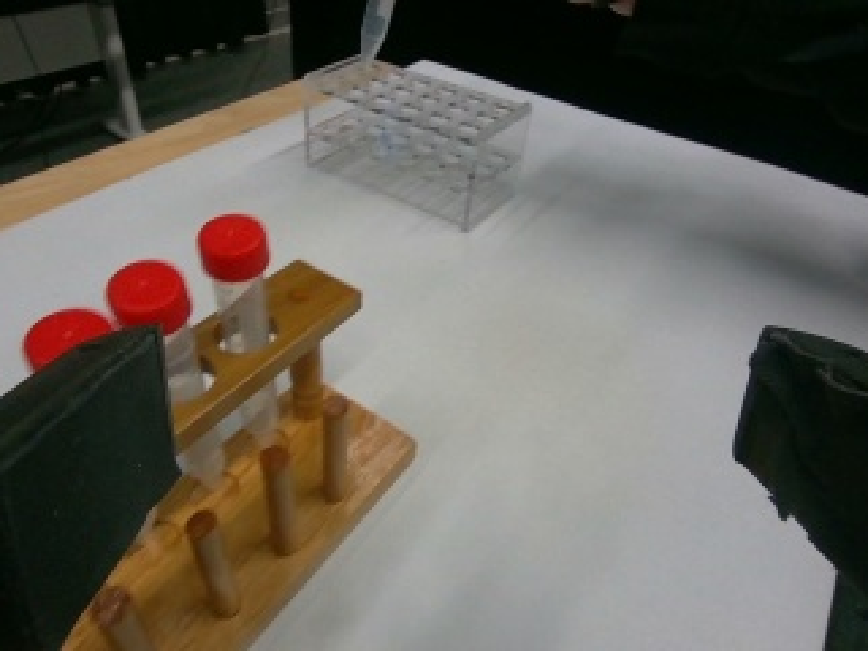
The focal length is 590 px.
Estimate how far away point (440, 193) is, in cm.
45.5
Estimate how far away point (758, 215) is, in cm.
47.3
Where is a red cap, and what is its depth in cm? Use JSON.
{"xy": [231, 237], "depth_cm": 17.7}
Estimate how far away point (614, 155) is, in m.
0.539
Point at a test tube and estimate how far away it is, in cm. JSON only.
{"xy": [69, 326], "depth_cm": 14.1}
